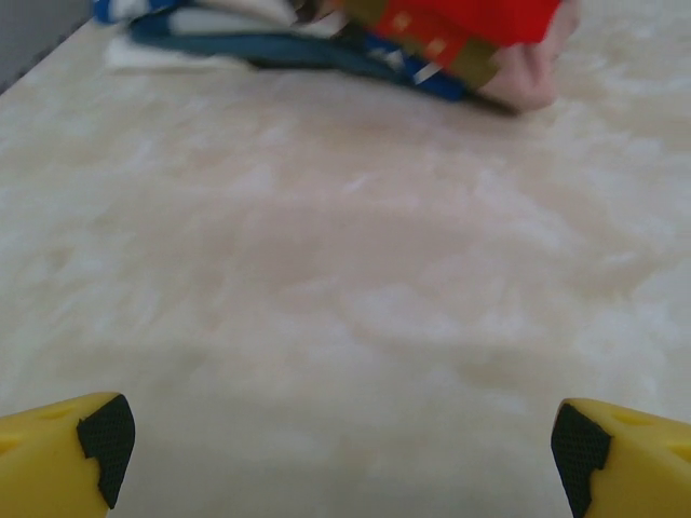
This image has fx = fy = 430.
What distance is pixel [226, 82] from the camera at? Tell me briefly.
Pixel [226, 82] has a depth from the camera of 264 millimeters.
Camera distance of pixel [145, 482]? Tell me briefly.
The distance between the lens and pixel [145, 482] is 127 millimeters.
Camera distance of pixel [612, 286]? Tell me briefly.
In this image, the depth of pixel [612, 286] is roughly 168 millimeters.
